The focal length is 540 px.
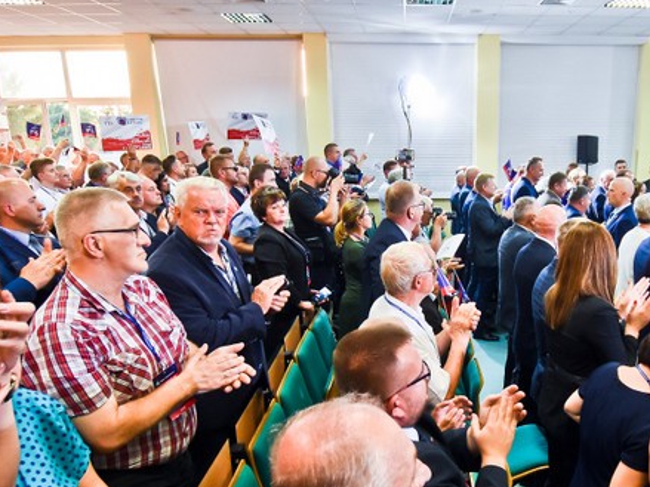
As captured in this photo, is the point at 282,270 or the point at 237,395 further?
the point at 282,270

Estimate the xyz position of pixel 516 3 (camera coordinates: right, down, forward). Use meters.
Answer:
(2.76, -3.39, 7.87)

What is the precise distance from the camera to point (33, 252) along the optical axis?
316 centimetres

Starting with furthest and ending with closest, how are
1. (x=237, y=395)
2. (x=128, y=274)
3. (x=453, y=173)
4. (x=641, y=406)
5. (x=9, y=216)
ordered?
1. (x=453, y=173)
2. (x=9, y=216)
3. (x=237, y=395)
4. (x=128, y=274)
5. (x=641, y=406)

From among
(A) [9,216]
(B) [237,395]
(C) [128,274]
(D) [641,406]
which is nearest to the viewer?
(D) [641,406]

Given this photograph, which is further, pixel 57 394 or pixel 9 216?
pixel 9 216

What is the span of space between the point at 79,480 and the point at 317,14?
8.65 m

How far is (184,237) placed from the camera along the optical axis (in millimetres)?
2532

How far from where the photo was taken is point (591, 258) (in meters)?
2.21

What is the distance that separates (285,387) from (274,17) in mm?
8297

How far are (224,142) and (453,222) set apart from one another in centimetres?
540

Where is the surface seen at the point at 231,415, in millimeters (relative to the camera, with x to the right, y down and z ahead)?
(-398, 760, 2398)

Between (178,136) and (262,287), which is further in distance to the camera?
(178,136)

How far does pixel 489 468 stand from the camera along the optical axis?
143 centimetres

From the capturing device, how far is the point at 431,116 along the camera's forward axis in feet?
35.9

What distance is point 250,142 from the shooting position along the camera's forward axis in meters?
10.6

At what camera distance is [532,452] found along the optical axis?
8.13ft

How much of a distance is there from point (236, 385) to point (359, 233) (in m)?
2.62

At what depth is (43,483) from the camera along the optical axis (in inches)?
54.2

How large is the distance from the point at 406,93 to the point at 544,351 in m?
9.00

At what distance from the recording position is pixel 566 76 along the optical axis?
1069cm

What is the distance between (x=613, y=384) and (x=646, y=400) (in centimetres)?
12

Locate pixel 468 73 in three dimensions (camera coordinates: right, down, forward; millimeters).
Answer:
(2868, -3299, 10795)
